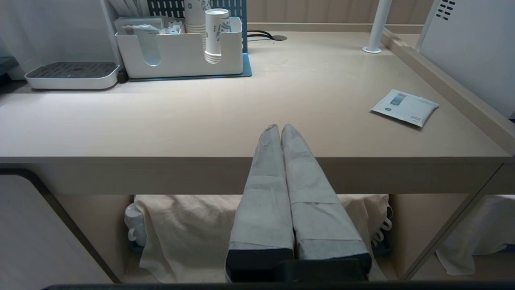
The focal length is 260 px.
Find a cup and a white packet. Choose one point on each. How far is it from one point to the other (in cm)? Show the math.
Cup: pixel (217, 15), depth: about 57.1 cm
White packet: pixel (403, 106), depth: about 53.5 cm
Gap across the image: about 43.8 cm
Depth gap = 57.1 - 53.5 = 3.6 cm
Total distance = sqrt(gap across the image^2 + depth gap^2) = sqrt(43.8^2 + 3.6^2) = 43.9 cm
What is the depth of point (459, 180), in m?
0.470
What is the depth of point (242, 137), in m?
0.461
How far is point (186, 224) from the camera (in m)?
0.743
